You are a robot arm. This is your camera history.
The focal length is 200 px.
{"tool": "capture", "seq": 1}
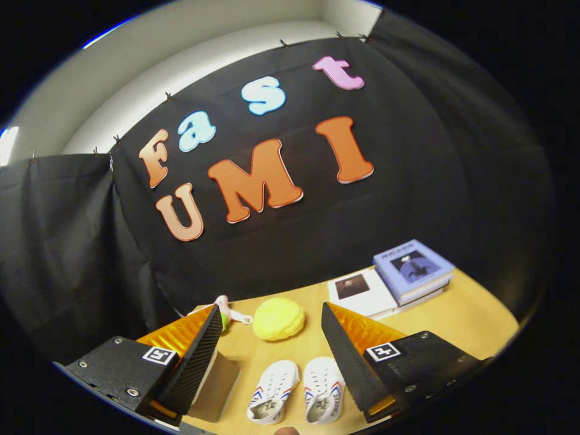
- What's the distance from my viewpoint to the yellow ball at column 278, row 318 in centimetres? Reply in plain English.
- 45.0 cm from the camera.
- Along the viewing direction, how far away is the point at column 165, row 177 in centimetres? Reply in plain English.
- 91.1 cm.
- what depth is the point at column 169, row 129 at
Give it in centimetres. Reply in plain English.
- It's 86.5 cm away.
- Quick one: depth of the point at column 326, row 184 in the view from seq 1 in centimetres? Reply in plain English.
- 77.6 cm or so.
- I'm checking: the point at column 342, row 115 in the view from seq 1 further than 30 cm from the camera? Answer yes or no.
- yes
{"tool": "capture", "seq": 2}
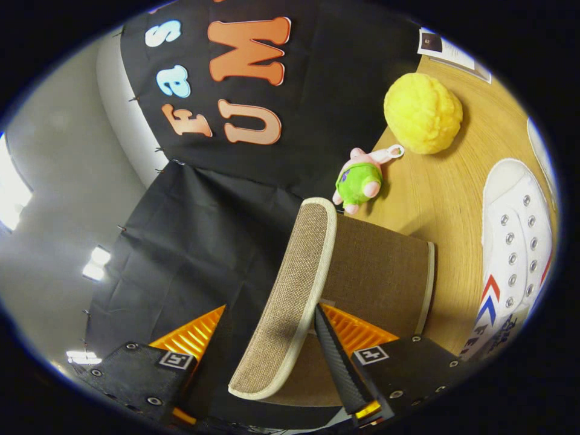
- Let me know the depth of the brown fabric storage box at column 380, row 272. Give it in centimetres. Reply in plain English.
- Close to 16.8 cm.
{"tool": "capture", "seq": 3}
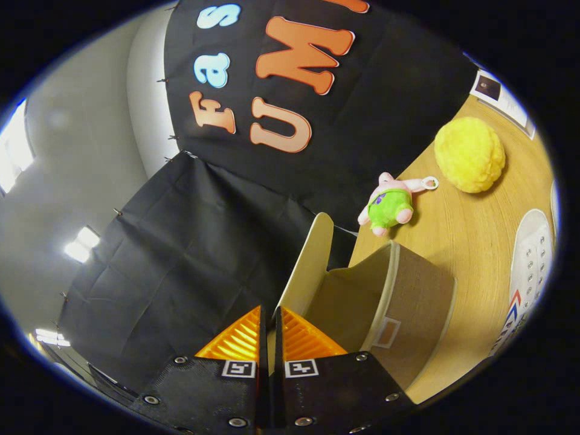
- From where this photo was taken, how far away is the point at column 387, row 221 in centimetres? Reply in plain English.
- The point at column 387, row 221 sits about 46.1 cm away.
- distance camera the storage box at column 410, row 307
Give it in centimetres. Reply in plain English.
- It's roughly 16.5 cm from the lens.
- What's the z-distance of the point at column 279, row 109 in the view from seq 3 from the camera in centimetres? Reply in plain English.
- Estimated at 72.6 cm.
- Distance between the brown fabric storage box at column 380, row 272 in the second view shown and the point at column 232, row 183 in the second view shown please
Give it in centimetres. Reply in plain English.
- 117.3 cm or so.
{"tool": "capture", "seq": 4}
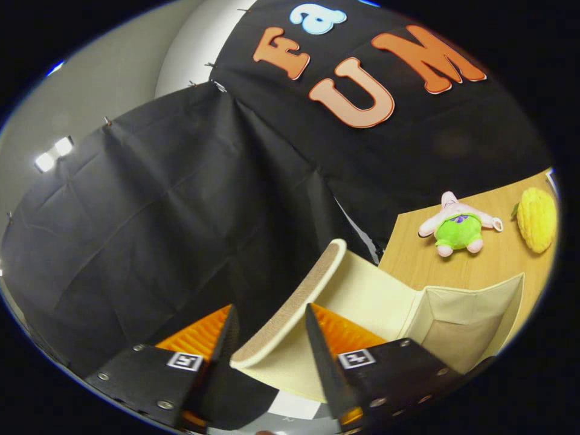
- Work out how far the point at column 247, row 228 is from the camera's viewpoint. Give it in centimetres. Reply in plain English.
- Estimated at 76.2 cm.
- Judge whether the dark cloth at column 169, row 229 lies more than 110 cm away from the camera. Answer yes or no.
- no
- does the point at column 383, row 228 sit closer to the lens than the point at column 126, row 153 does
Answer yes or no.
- no
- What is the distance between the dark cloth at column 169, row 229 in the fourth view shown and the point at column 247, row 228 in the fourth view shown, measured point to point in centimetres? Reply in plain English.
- It comes to 30.1 cm.
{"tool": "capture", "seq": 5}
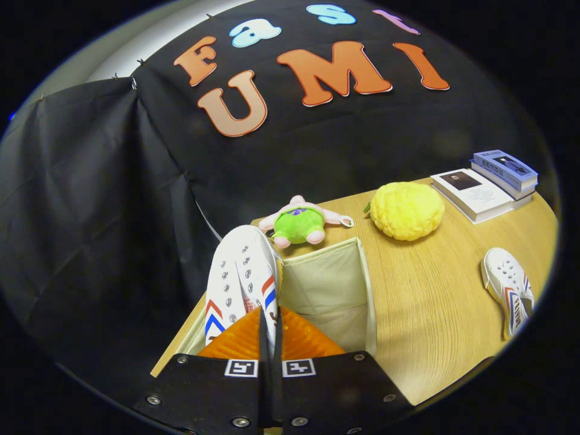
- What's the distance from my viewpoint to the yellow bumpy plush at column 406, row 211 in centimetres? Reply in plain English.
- It's about 34.9 cm away.
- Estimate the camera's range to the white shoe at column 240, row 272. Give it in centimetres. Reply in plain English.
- About 16.4 cm from the camera.
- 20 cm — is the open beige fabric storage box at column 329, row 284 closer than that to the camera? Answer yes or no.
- no
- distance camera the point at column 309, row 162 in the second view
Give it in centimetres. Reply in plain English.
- It's about 92.5 cm away.
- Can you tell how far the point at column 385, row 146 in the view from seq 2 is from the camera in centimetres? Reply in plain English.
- It's 53.2 cm away.
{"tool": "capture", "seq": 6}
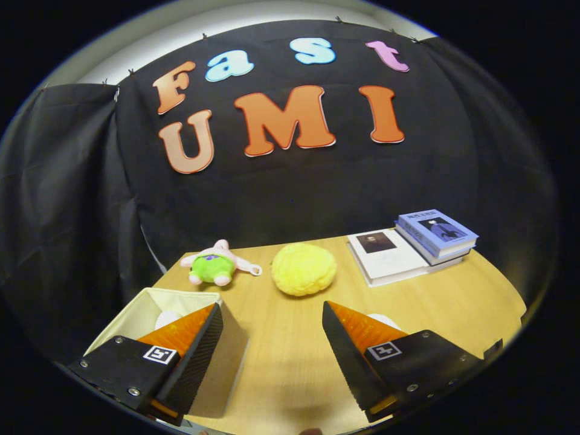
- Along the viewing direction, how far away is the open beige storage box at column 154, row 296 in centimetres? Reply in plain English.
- About 30.7 cm.
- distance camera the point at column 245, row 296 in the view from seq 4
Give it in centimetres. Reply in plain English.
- Close to 69.2 cm.
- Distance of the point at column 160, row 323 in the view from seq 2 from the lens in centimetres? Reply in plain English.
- Close to 71.0 cm.
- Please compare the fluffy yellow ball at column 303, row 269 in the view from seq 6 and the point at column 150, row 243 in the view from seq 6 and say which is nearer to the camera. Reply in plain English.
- The fluffy yellow ball at column 303, row 269 in the view from seq 6.
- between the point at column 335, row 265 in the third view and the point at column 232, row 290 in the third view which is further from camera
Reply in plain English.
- The point at column 335, row 265 in the third view is the farther one.
